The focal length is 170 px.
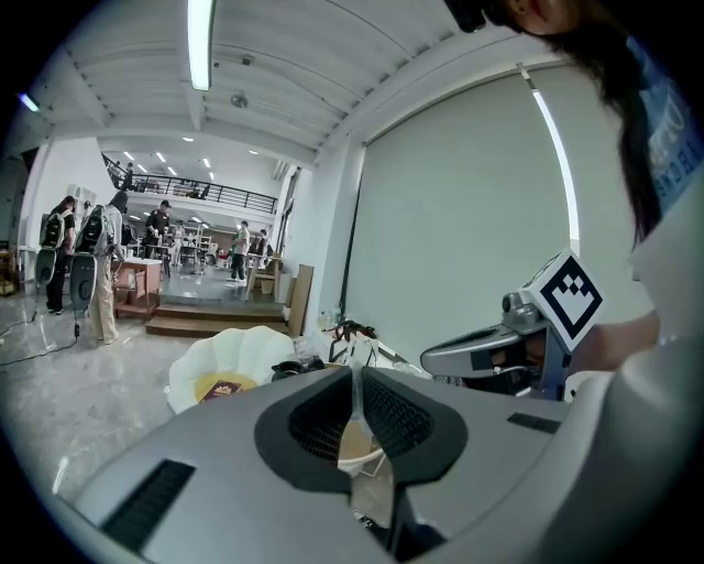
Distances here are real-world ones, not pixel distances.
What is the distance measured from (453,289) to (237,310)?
2572mm

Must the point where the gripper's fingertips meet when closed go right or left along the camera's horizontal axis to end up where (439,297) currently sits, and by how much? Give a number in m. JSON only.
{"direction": "right", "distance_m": 0.501}

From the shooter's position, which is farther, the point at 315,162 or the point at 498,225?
the point at 315,162

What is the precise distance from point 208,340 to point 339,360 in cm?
101.8

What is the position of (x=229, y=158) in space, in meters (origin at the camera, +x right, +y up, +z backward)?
(-4.807, 4.874, -4.552)

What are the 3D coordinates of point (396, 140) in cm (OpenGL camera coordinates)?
(41.2, 142.8, -131.4)

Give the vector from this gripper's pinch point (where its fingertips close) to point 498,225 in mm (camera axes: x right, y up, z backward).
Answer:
(735, 362, -563)

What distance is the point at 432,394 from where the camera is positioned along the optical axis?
0.222ft

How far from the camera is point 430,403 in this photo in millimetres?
62

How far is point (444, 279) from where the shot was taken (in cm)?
91.6

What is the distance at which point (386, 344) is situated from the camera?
123.5cm

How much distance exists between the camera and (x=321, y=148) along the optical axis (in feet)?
6.890

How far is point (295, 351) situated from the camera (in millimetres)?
1047

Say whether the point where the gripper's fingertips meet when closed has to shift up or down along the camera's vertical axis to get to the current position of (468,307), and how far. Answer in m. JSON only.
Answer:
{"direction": "down", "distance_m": 0.070}

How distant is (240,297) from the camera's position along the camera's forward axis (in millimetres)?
2472

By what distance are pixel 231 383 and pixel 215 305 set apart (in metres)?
1.756

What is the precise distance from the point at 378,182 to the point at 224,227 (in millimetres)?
6543

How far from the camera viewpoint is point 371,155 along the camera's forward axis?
1624 mm

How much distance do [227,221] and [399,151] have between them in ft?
22.314

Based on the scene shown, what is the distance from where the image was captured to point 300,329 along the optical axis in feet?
6.600

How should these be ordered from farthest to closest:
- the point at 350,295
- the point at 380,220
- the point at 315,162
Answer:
the point at 315,162, the point at 350,295, the point at 380,220

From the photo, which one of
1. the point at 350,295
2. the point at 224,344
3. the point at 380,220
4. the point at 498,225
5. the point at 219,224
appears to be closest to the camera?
the point at 498,225

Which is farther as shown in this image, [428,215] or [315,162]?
[315,162]

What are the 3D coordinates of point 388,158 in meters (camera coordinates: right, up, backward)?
(0.335, 1.249, -1.389)

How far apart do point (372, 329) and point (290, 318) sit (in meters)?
1.527

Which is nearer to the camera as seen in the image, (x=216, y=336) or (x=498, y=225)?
(x=498, y=225)

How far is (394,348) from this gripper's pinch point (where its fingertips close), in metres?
1.172
